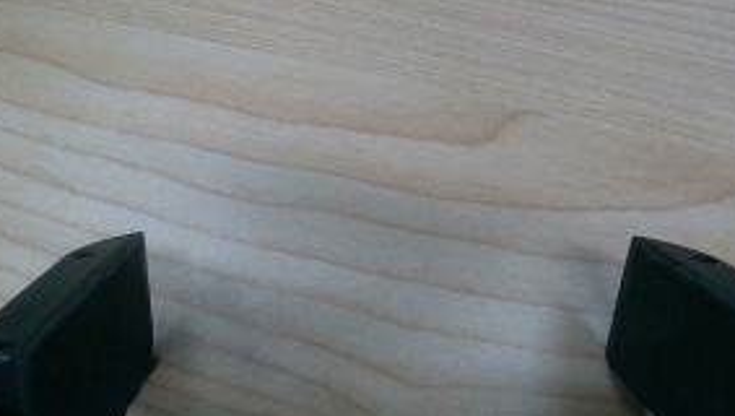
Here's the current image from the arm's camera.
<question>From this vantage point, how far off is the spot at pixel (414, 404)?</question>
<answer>around 9.6 centimeters</answer>
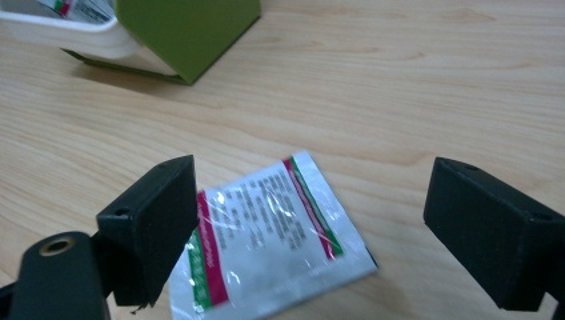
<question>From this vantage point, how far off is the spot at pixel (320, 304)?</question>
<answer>around 11.7 centimeters</answer>
